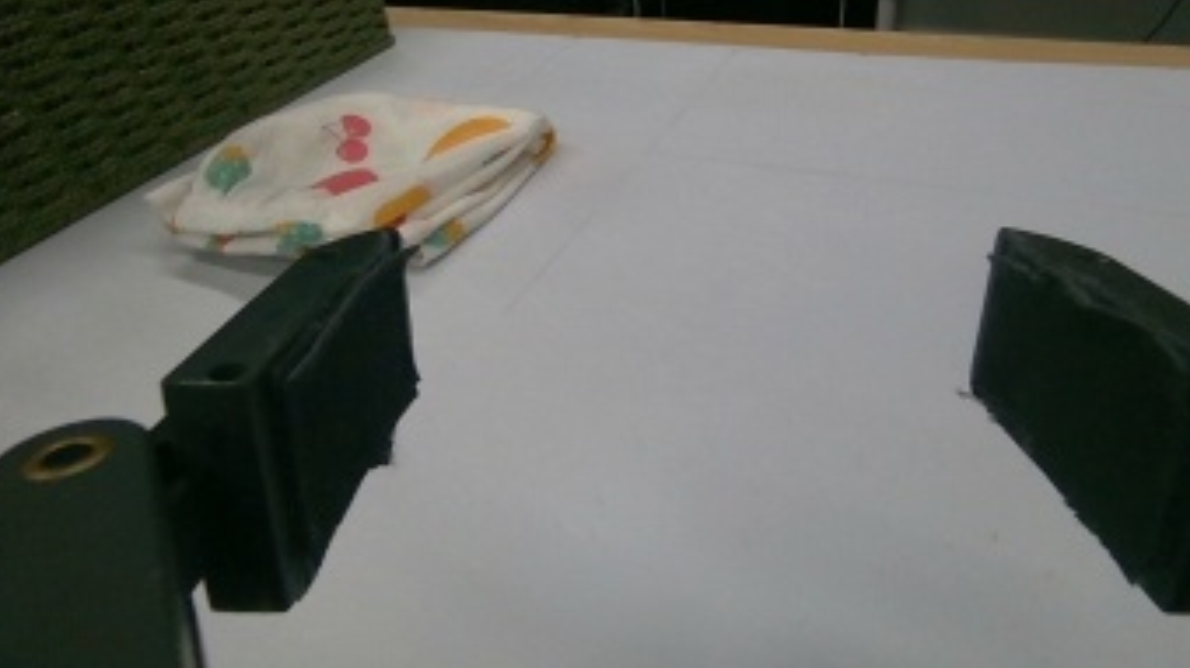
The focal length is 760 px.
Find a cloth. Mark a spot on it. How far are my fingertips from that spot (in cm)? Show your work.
Where the fingertips would meet: at (692, 292), depth ≈ 11.2 cm
Cloth: at (358, 162), depth ≈ 37.5 cm
Forward = object depth - fingertip depth = 37.5 - 11.2 = 26.3 cm
Right of the fingertips ≈ -14.4 cm
Down from the fingertips ≈ -4.8 cm
Total distance = √(forward² + right² + down²) = √(26.3² + (-14.4)² + (-4.8)²) = 30.4 cm
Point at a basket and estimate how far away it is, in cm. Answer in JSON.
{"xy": [110, 29], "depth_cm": 38.1}
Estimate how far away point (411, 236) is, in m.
0.316
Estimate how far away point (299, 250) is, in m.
0.304
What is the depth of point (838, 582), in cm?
18.7
